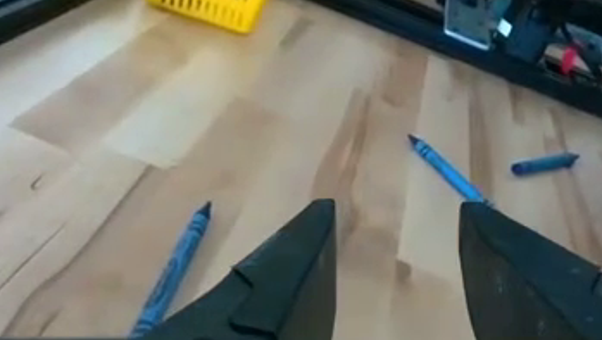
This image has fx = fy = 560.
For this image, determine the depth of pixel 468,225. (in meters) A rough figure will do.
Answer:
approx. 0.10 m
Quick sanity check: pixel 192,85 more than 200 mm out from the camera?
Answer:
yes
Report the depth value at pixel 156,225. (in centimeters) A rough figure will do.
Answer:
approx. 28 cm
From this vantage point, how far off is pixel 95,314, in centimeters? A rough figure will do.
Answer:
approx. 24 cm
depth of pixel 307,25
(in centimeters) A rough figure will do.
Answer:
approx. 52 cm
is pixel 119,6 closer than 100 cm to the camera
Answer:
yes
